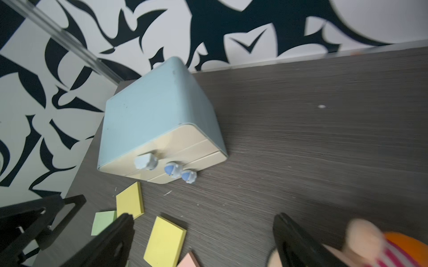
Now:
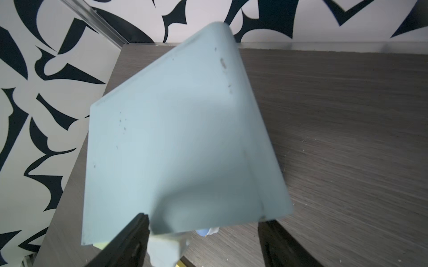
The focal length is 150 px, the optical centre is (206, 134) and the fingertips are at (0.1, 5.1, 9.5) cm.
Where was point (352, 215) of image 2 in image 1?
[265, 150]
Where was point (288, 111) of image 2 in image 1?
[229, 102]
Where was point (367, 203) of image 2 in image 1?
[271, 141]
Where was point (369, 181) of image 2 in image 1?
[271, 129]
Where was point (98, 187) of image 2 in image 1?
[112, 137]
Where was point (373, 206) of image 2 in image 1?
[274, 141]
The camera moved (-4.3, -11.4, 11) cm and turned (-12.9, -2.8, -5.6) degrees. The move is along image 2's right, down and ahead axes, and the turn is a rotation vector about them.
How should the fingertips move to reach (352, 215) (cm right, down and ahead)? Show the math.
In image 1: (265, 150)
Lens distortion: small
With the camera's turn undone = (265, 150) rotated by (12.9, 2.8, 5.6) degrees = (273, 122)
Parallax in y = 122 - 215 = -93 px
Pixels from centre = 122 - 134 = -12 px
Depth = (focal length · move down - pixels from centre · move ahead) / parallax = (150 · (-11.4) - (-12) · 11) / (-93) = (-1710 - (-132)) / (-93) = -1578 / (-93) = 17.0 cm
Right of the camera ≈ 16.7 cm
Down from the camera ≈ 8.6 cm
From the fingertips = (right, down, depth) - fingertips = (16.7, 8.6, 17.0) - (0.1, 5.1, 9.5) = (16.6, 3.5, 7.5) cm
Is that point where the fingertips would close? no
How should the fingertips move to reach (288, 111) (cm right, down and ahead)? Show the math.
In image 1: (229, 102)
Lens distortion: small
With the camera's turn undone = (229, 102) rotated by (12.9, 2.8, 5.6) degrees = (244, 67)
Parallax in x = 244 - 288 = -44 px
Pixels from centre = 244 - 206 = 38 px
Depth = (focal length · move right - pixels from centre · move ahead) / parallax = (150 · (-4.3) - 38 · 11) / (-44) = (-645 - 418) / (-44) = -1063 / (-44) = 24.2 cm
Right of the camera ≈ 13.4 cm
Down from the camera ≈ -3.4 cm
From the fingertips = (right, down, depth) - fingertips = (13.4, -3.4, 24.2) - (0.1, 5.1, 9.5) = (13.3, -8.5, 14.7) cm
Is that point where the fingertips would close? no
